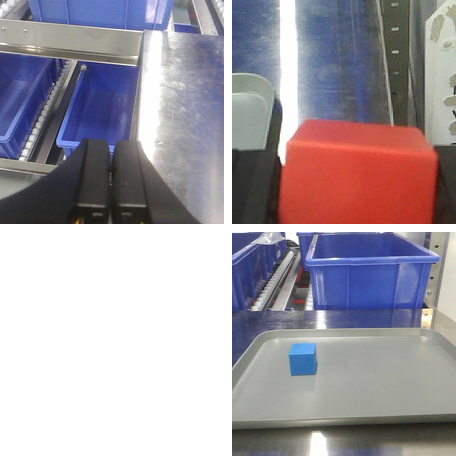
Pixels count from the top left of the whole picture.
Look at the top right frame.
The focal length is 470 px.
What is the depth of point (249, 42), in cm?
51.2
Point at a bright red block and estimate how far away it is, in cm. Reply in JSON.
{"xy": [356, 206], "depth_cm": 9.6}
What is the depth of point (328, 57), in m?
0.483
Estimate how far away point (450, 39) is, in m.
0.883
